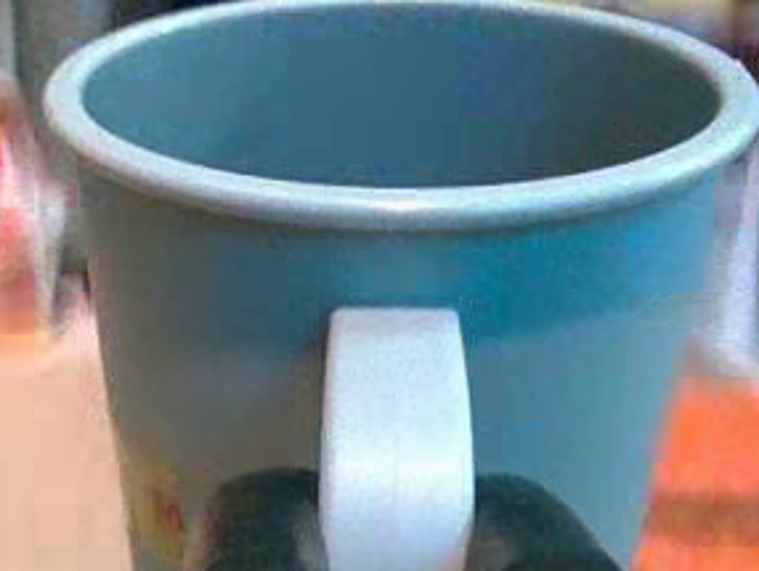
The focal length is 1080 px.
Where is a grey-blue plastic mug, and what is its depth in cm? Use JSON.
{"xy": [399, 227], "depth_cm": 9.7}
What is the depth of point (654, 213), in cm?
10.5
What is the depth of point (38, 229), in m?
0.430
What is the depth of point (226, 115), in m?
0.161
